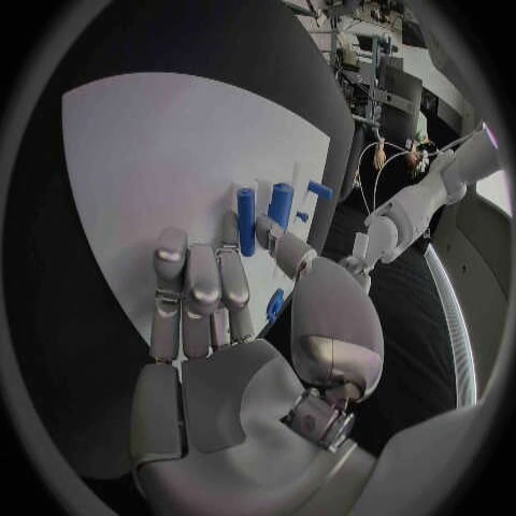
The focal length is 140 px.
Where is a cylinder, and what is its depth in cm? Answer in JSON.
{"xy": [280, 206], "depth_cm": 14.9}
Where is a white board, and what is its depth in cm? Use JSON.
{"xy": [145, 155], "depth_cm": 6.2}
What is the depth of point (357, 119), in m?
0.742
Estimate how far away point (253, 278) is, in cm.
21.8
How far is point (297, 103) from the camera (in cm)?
14.2
